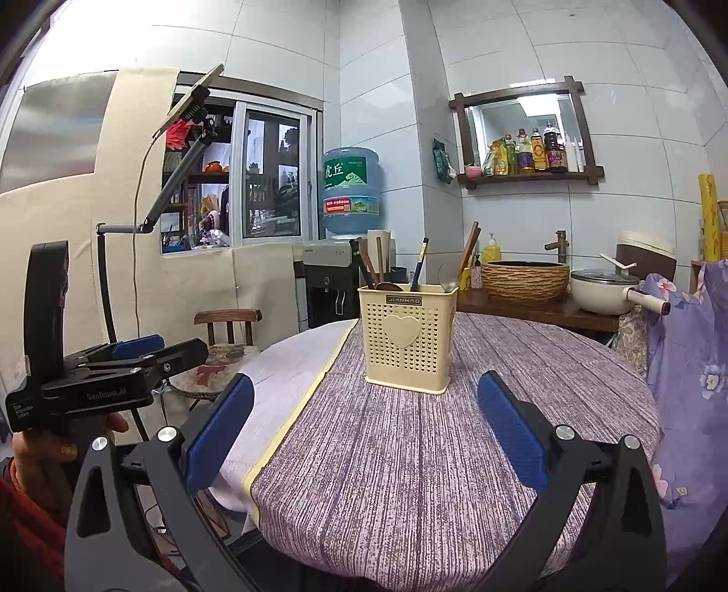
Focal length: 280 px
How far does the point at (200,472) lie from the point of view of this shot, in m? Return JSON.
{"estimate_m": 0.062}
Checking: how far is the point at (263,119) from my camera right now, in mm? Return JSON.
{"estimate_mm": 1094}
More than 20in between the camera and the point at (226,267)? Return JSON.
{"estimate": true}
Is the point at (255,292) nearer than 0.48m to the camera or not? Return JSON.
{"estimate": false}
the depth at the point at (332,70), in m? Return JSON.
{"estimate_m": 1.253}
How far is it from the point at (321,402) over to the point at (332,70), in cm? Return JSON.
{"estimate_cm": 171.4}
